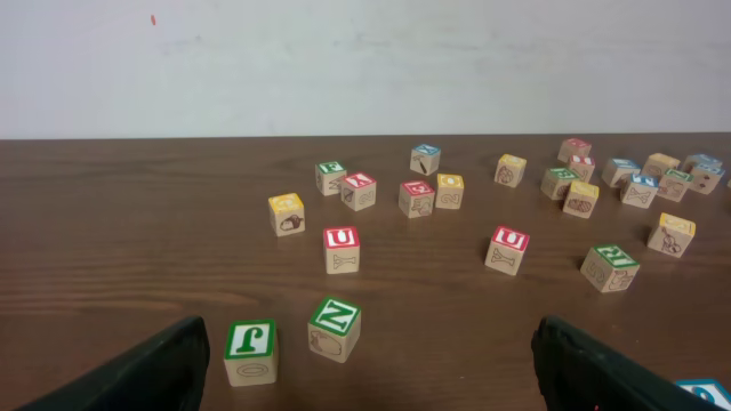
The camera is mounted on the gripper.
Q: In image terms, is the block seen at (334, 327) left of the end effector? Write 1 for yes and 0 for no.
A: 1
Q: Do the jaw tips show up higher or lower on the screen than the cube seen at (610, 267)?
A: In the image, the jaw tips appear lower than the cube seen at (610, 267).
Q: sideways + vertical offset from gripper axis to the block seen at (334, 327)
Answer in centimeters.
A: The gripper should go 2.3 centimeters left and 11.4 centimeters down.
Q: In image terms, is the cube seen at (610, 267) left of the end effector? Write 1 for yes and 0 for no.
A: 0
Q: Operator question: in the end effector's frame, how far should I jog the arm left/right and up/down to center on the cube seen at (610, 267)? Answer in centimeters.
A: In the tool frame, pointing the fingers straight at the cube seen at (610, 267) calls for a shift of 21.1 centimeters right and 11.7 centimeters down.
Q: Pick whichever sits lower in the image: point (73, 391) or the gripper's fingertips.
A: In the image, point (73, 391) appears lower than the gripper's fingertips.
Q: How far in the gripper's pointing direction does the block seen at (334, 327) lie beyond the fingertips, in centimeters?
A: 12.0 centimeters.
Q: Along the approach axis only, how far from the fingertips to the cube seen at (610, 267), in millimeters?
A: Still 194 millimeters.
